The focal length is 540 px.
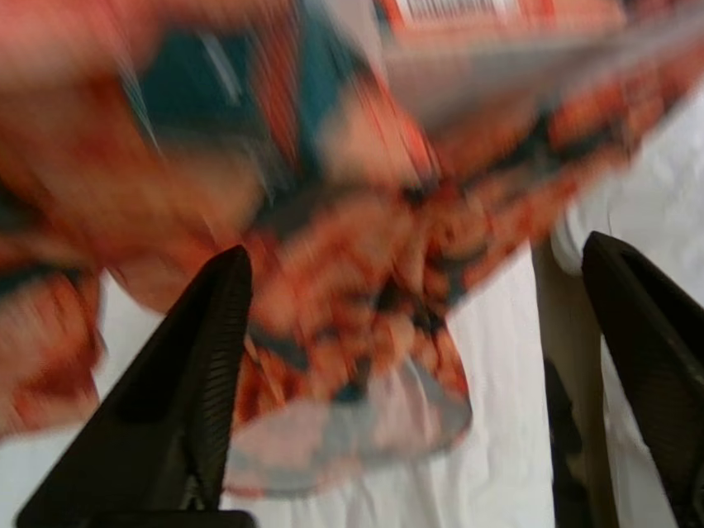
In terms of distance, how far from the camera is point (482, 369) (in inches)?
27.43

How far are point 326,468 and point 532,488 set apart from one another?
0.931 feet

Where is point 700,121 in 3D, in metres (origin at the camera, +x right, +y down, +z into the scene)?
(0.710, -0.290, 1.074)

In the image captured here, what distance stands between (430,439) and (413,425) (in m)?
0.026

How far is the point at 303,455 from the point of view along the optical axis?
1.864 feet

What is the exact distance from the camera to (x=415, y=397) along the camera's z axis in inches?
24.82

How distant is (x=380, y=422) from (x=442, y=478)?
4.02 inches

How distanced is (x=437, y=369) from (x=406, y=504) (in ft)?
0.512

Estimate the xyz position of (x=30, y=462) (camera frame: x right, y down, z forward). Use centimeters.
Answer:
(-28.5, 17.6, 47.7)

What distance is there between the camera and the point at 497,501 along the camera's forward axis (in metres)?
0.637

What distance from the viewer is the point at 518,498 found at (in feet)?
2.145

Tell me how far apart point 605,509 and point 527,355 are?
0.863 m

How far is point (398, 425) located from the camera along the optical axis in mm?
617

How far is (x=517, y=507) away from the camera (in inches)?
25.55

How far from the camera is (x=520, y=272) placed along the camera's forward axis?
0.788 m

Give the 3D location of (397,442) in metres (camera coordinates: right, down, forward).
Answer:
(0.051, 0.206, 0.611)

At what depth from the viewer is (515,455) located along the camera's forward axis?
674mm
